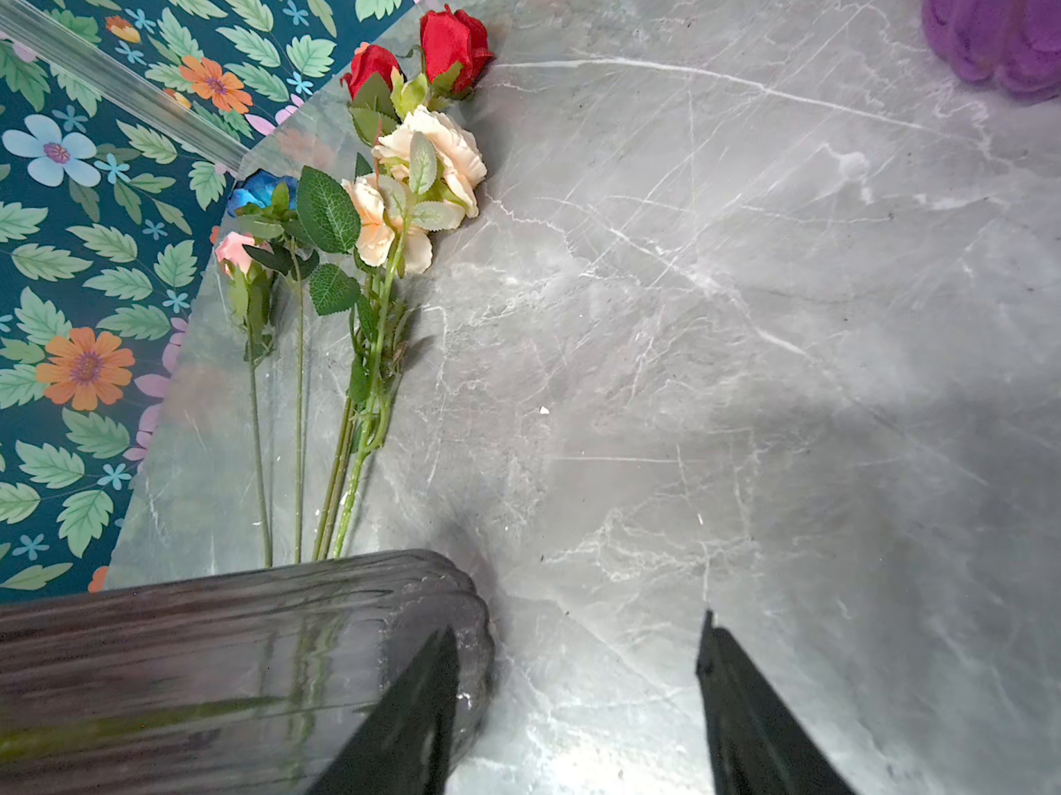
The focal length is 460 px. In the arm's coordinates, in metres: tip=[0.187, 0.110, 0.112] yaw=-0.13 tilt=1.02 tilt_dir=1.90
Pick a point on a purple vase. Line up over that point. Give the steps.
Purple vase: at (1045, 41)
Where the gripper would land: (730, 627)
Gap right in the picture ≈ 0.137 m
Gap up in the picture ≈ 0.175 m
Picture right, in the arm's axes = (cos(yaw), sin(yaw)) = (cos(-0.13), sin(-0.13)) = (0.992, -0.130)
Picture up, in the arm's axes = (-sin(yaw), cos(yaw)) = (0.130, 0.992)
Move = gap right × picture right + gap up × picture up = 0.137 × (0.992, -0.130) + 0.175 × (0.130, 0.992) = (0.159, 0.156) m
New position = tip + move = (0.187, 0.110) + (0.159, 0.156) = (0.346, 0.266) m
Distance to move = √(0.159² + 0.156²) = 0.223 m
Lined up to begin with (within 0.02 m)? 0.223 ≥ 0.02, so no
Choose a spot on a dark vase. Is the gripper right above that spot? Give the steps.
Dark vase: at (172, 699)
Where the gripper would land: (730, 627)
Gap right in the picture ≈ -0.147 m
Gap up in the picture ≈ -0.018 m
Picture right, in the arm's axes = (cos(yaw), sin(yaw)) = (cos(-0.13), sin(-0.13)) = (0.992, -0.130)
Picture up, in the arm's axes = (-sin(yaw), cos(yaw)) = (0.130, 0.992)
Move = gap right × picture right + gap up × picture up = -0.147 × (0.992, -0.130) + (-0.018) × (0.130, 0.992) = (-0.148, 0.001) m
New position = tip + move = (0.187, 0.110) + (-0.148, 0.001) = (0.039, 0.111) m
Distance to move = √((-0.148)² + 0.001²) = 0.148 m
Lined up (within 0.02 m)? 0.148 ≥ 0.02, so no
